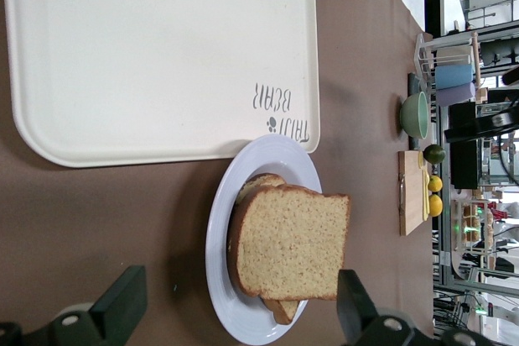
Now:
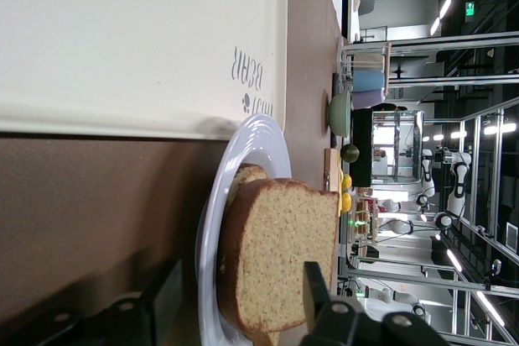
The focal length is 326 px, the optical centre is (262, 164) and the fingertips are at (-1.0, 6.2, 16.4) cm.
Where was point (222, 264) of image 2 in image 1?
[229, 245]
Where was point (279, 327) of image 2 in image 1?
[281, 298]
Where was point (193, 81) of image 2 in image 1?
[212, 117]
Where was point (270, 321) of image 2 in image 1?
[271, 291]
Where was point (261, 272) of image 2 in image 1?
[260, 253]
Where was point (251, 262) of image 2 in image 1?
[251, 245]
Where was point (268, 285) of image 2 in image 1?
[268, 264]
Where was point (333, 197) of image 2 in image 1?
[342, 199]
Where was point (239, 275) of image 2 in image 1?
[239, 253]
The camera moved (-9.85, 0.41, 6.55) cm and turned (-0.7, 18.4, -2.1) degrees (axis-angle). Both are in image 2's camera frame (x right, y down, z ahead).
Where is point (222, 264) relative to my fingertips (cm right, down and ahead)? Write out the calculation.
Match in image 1: (229, 245)
Lens distortion: small
Corrected for the turn = (229, 245) rotated by (0.7, -18.4, 2.1) degrees = (113, 245)
Parallax in x = 113 - 222 = -109 px
Pixels from centre = 113 - 262 = -149 px
Depth = (focal length * move right - pixels from centre * move ahead) / parallax = (326 * (-9.85) - (-149) * 6.55) / (-109) = (-3211.1 - (-975.95)) / (-109) = -2235.15 / (-109) = 20.5 cm
Right of the camera = (x - centre x) * depth / focal length = (222 - 262) * 20.5 / 326 = -2.5 cm
Down from the camera = (y - centre y) * depth / focal length = (264 - 164) * 20.5 / 326 = 6.3 cm
Offset = (right, down, depth) - fingertips = (-2.5, 6.3, 20.5) - (-1.0, 6.2, 16.4) = (-1.5, 0.1, 4.1) cm
Between the fingers? no
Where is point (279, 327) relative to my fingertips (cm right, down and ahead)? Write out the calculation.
Match in image 1: (281, 298)
Lens distortion: small
Corrected for the turn = (281, 298) rotated by (0.7, -18.4, 2.1) degrees = (169, 297)
Parallax in x = 169 - 279 = -110 px
Pixels from centre = 169 - 262 = -93 px
Depth = (focal length * move right - pixels from centre * move ahead) / parallax = (326 * (-9.85) - (-93) * 6.55) / (-110) = (-3211.1 - (-609.15)) / (-110) = -2601.95 / (-110) = 23.7 cm
Right of the camera = (x - centre x) * depth / focal length = (279 - 262) * 23.7 / 326 = 1.2 cm
Down from the camera = (y - centre y) * depth / focal length = (327 - 164) * 23.7 / 326 = 11.8 cm
Offset = (right, down, depth) - fingertips = (1.2, 11.8, 23.7) - (-1.0, 6.2, 16.4) = (2.2, 5.6, 7.3) cm
Between the fingers? no
